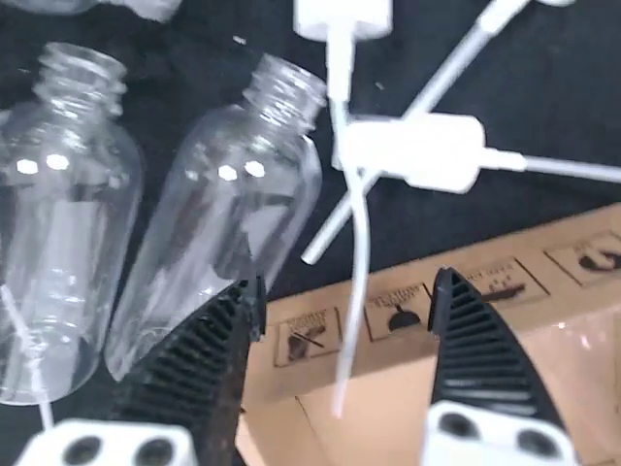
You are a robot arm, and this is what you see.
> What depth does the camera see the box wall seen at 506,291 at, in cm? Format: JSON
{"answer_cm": 13.8}
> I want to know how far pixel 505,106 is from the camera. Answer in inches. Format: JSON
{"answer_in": 5.7}
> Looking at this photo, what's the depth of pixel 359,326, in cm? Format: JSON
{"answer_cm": 14.4}
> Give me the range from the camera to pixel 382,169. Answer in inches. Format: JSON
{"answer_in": 5.5}
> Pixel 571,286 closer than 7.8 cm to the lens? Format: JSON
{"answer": false}
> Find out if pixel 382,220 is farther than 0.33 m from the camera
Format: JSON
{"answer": false}
